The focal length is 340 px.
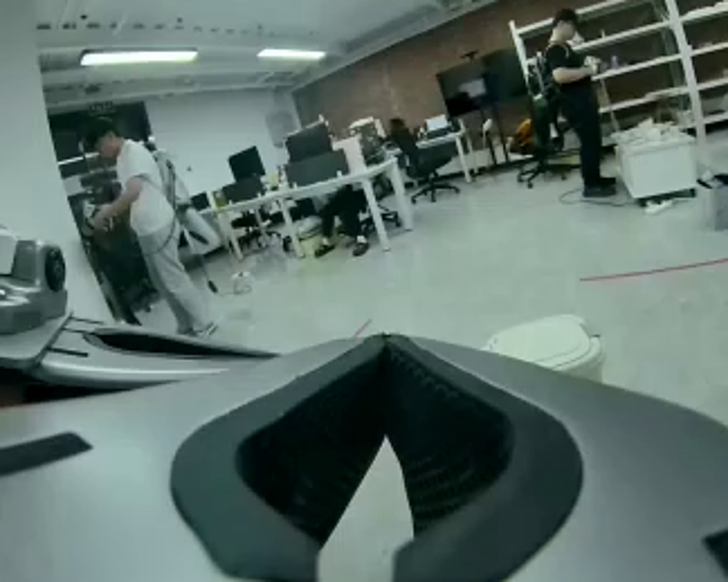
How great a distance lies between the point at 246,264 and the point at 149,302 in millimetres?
1231

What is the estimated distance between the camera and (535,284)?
1.729 meters

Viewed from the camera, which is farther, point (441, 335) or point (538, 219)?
point (538, 219)

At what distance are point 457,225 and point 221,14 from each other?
340.8cm

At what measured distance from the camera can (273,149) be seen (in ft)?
18.077

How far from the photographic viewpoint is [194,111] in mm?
4635

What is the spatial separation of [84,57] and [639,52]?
599.5 centimetres

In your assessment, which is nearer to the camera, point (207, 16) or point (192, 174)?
point (207, 16)

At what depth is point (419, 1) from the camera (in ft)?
11.767

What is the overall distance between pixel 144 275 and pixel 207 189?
2010 mm

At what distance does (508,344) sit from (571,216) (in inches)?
77.52

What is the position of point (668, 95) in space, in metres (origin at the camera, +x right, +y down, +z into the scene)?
(3.628, -2.007, 2.614)

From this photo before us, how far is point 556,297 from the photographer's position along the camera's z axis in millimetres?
1554

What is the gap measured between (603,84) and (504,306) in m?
3.593

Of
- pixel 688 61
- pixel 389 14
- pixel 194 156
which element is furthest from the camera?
pixel 194 156

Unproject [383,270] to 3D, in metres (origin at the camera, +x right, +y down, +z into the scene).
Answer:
(0.148, -0.153, 2.673)

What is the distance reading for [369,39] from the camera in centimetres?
454.8

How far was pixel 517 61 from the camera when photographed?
3.403m

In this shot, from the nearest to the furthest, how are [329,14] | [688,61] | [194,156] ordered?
[688,61]
[329,14]
[194,156]

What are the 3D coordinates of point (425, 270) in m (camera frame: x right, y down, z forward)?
(0.432, -0.132, 2.385)

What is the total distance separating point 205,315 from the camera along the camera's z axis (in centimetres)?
257.5

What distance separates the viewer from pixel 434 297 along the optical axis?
201.5cm

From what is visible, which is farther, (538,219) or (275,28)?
(275,28)
